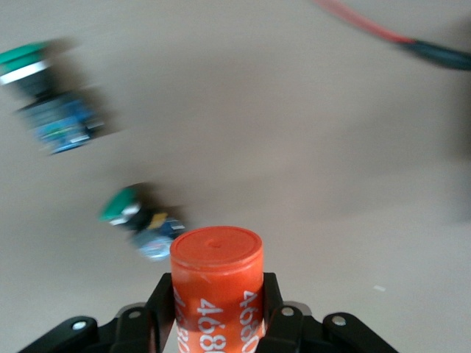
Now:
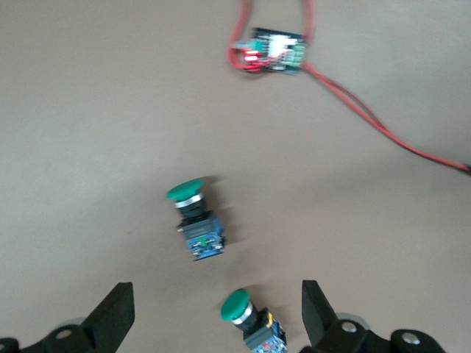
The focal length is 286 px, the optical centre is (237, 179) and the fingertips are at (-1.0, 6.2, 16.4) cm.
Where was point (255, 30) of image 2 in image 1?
out of view
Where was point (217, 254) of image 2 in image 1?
[79, 146]
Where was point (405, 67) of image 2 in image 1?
out of view
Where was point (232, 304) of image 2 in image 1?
[111, 204]
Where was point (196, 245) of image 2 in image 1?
[49, 135]
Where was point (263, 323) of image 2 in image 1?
[152, 223]
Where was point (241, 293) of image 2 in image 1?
[123, 193]
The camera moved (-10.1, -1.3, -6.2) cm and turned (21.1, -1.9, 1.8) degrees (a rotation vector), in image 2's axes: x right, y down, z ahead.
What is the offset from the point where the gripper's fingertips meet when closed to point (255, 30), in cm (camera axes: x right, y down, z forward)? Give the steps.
Match in image 1: out of view, so can't triangulate
Depth ≈ 26.6 cm
Right of the camera = (x - centre x) · depth / focal length = (255 - 237) · 26.6 / 286 = 1.7 cm
Down from the camera = (y - centre y) · depth / focal length = (30 - 179) · 26.6 / 286 = -13.9 cm
Offset = (right, down, depth) - fingertips = (1.7, -13.9, 26.6) - (-1.0, 6.2, 16.4) = (2.7, -20.1, 10.2) cm
Would the fingertips close on that exact spot? no
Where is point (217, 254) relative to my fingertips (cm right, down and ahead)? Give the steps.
Match in image 1: (79, 146)
Lens distortion: small
Corrected for the turn = (79, 146) rotated by (-21.1, 1.9, -1.8) degrees = (88, 258)
Shift in x = 88 - 217 = -129 px
Pixels from centre = 88 - 237 = -149 px
Depth = (focal length · move right - pixels from centre · move ahead) / shift = (286 · (-10.1) - (-149) · (-6.2)) / (-129) = (-2888.6 - 923.8) / (-129) = -3812.4 / (-129) = 29.6 cm
Right of the camera = (x - centre x) · depth / focal length = (217 - 237) · 29.6 / 286 = -2.1 cm
Down from the camera = (y - centre y) · depth / focal length = (254 - 179) · 29.6 / 286 = 7.8 cm
Offset = (right, down, depth) - fingertips = (-2.1, 7.8, 29.6) - (-1.0, 6.2, 16.4) = (-1.1, 1.6, 13.2) cm
Would the fingertips close on that exact spot? no
